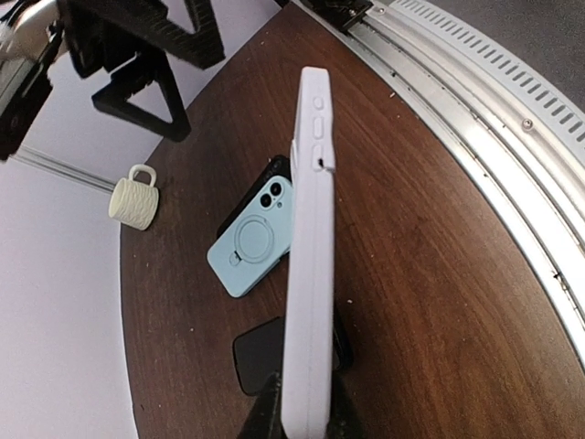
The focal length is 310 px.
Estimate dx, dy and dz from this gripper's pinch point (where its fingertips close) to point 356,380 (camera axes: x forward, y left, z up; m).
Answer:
(0.164, -0.051, -0.087)

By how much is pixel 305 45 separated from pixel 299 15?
0.116m

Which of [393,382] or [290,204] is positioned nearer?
[393,382]

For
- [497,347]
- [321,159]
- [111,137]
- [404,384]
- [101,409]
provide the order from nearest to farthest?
[321,159]
[497,347]
[404,384]
[101,409]
[111,137]

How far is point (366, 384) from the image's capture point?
251mm

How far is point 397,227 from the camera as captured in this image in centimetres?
27.6

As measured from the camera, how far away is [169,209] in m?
0.570

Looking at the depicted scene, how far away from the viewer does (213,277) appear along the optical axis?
16.67 inches

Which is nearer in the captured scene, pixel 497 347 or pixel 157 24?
pixel 157 24

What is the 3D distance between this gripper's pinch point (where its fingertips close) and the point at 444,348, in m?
0.177

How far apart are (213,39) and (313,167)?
0.078 metres

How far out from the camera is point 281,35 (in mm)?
501

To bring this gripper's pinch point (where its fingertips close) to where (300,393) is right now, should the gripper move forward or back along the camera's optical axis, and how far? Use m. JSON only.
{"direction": "back", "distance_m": 0.027}

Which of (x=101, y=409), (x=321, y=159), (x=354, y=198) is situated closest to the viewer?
(x=321, y=159)

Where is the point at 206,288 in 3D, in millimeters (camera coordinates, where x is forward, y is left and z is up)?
(429, 138, -87)

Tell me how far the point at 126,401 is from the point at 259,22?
0.888 meters

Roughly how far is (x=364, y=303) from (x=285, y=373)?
219mm

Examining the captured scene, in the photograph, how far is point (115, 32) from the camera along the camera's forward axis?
0.154 meters

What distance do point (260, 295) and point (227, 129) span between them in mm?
309

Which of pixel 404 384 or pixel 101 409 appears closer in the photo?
pixel 404 384

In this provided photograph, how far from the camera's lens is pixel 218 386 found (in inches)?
14.32

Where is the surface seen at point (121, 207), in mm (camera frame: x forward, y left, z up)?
(552, 364, 44)

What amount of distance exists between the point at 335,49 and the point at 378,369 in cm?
41.2

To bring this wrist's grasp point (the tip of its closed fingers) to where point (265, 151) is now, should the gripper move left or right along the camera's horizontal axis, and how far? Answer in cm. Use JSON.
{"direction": "left", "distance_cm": 5.1}

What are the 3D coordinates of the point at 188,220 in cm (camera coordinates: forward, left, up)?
(50.9, 19.4, 1.4)

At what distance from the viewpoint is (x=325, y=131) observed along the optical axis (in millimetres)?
103

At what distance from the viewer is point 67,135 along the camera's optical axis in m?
0.650
